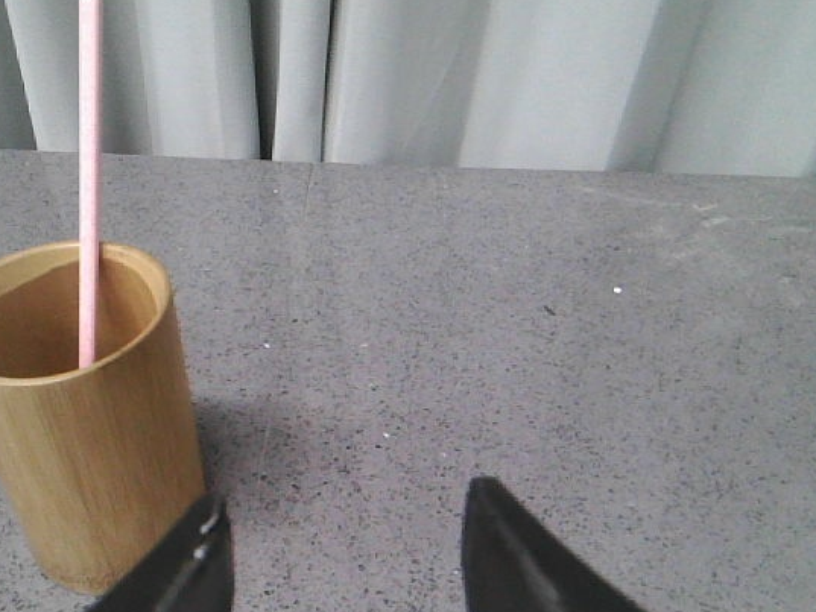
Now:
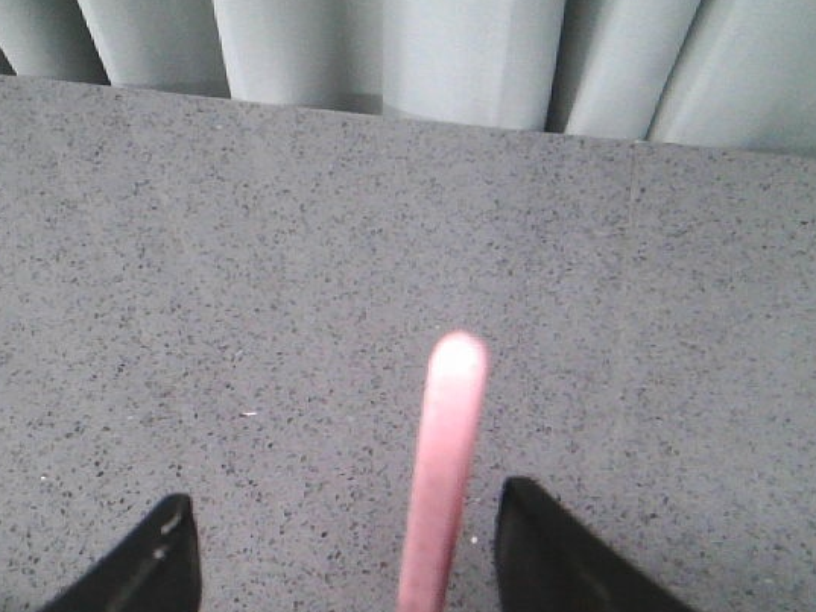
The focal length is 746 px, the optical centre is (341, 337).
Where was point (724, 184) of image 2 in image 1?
[363, 178]
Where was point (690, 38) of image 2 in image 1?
[326, 92]
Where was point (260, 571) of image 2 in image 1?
hidden
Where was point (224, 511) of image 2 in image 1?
hidden
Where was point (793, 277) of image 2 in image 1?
[400, 215]
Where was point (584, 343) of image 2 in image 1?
[274, 253]
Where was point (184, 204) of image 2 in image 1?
out of view
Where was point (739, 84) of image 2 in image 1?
[359, 118]
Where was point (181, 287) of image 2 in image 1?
out of view
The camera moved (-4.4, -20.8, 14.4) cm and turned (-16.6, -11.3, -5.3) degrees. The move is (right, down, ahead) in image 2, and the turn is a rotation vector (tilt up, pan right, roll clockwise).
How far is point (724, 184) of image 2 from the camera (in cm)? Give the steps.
In image 1: (363, 178)
Lens distortion: small
Corrected for the turn = (363, 178) rotated by (16.6, 11.3, 5.3) degrees = (553, -69)
Parallax in y = -69 − 184 = -253 px
Pixels from centre = -69 − 337 = -406 px
Depth = (focal length × move down − pixels from centre × move ahead) / parallax = (746 × (-20.8) − (-406) × 14.4) / (-253) = (-15516.8 − (-5846.4)) / (-253) = -9670.4 / (-253) = 38.2 cm
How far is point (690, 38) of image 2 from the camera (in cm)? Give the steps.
In image 1: (326, 92)
Lens distortion: small
Corrected for the turn = (326, 92) rotated by (16.6, 11.3, 5.3) degrees = (523, -183)
Parallax in y = -183 − 38 = -221 px
Pixels from centre = -183 − 337 = -520 px
Depth = (focal length × move down − pixels from centre × move ahead) / parallax = (746 × (-20.8) − (-520) × 14.4) / (-221) = (-15516.8 − (-7488)) / (-221) = -8028.8 / (-221) = 36.3 cm
